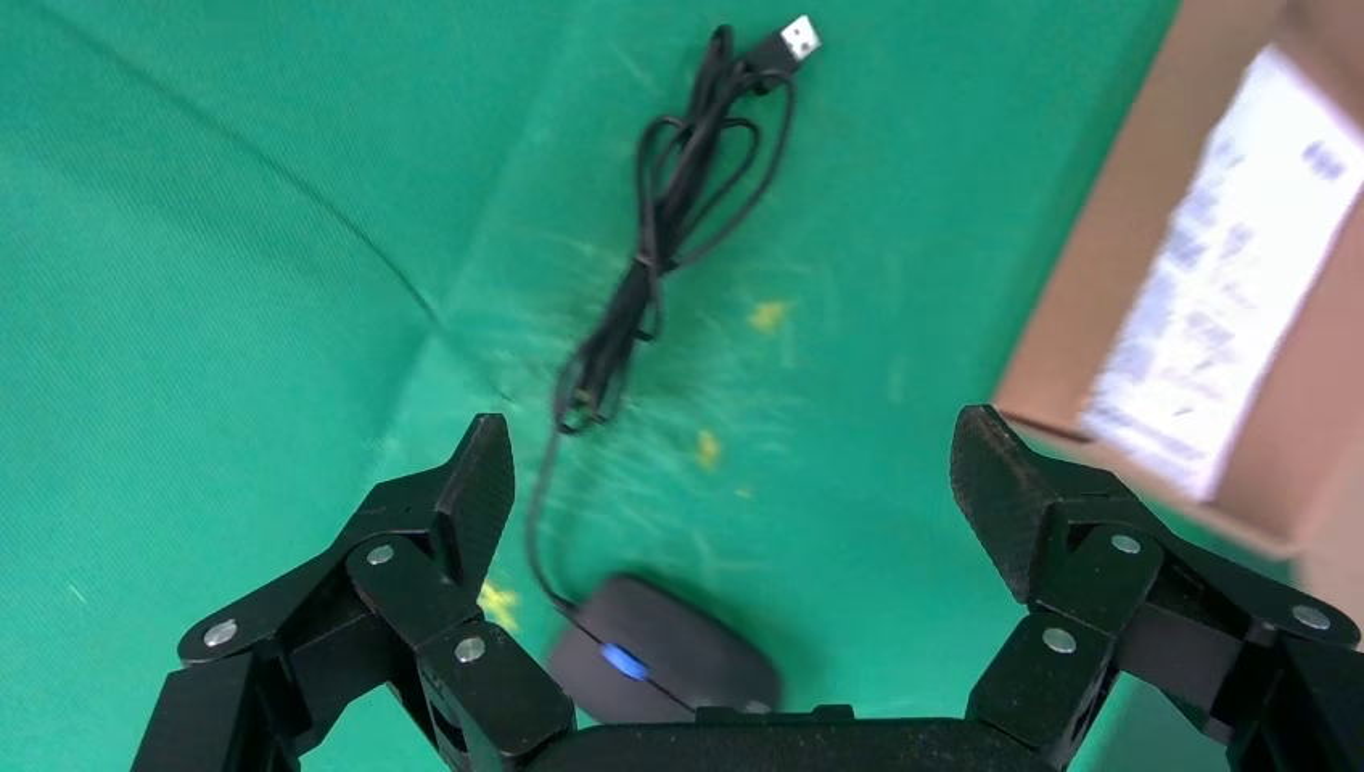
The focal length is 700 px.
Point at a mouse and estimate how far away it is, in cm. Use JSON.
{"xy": [661, 652], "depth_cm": 29.1}
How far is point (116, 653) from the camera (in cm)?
22.5
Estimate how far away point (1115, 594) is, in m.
0.089
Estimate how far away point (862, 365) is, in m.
0.304
